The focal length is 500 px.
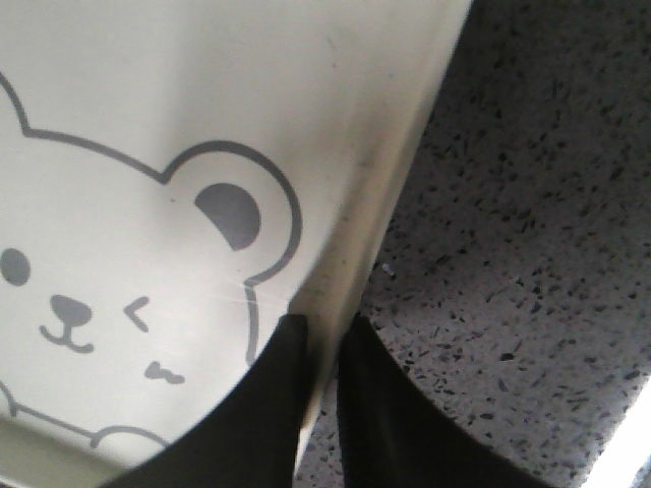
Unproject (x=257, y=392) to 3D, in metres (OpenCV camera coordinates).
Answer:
(-0.011, 0.027, 0.082)

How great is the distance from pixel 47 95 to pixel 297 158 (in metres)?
0.061

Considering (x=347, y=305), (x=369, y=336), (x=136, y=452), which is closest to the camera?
(x=369, y=336)

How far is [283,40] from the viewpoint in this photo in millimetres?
108

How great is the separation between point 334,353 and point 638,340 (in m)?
0.073

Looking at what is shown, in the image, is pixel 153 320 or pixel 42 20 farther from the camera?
pixel 153 320

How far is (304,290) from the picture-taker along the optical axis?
12.7cm

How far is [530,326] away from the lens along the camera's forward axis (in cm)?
12.4

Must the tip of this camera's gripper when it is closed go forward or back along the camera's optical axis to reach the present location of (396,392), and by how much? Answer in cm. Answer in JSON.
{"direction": "back", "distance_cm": 3.6}

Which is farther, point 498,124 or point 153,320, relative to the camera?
point 153,320

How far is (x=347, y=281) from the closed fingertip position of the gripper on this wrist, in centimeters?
1.8

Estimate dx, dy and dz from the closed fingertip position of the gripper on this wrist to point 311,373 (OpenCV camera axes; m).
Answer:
(-0.003, 0.006, 0.003)

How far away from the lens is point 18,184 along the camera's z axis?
0.130 metres

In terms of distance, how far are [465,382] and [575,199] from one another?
2.12 inches

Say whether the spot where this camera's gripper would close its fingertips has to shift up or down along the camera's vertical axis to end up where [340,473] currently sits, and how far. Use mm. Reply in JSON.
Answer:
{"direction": "down", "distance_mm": 43}

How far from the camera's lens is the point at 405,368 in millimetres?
90

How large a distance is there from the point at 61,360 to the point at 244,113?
9.4 cm

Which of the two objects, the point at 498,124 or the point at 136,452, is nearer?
the point at 498,124

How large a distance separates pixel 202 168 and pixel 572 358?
102 millimetres

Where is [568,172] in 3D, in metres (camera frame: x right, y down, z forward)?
(0.054, -0.012, 0.112)

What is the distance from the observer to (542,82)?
0.107 metres

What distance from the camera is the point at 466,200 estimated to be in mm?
117

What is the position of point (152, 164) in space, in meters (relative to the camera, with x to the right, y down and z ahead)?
(-0.042, -0.015, 0.122)

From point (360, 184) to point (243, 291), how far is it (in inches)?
1.65

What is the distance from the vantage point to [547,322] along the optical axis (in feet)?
0.404

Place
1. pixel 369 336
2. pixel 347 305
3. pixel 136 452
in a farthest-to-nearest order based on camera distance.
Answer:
pixel 136 452
pixel 347 305
pixel 369 336

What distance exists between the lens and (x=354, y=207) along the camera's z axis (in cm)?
11.9
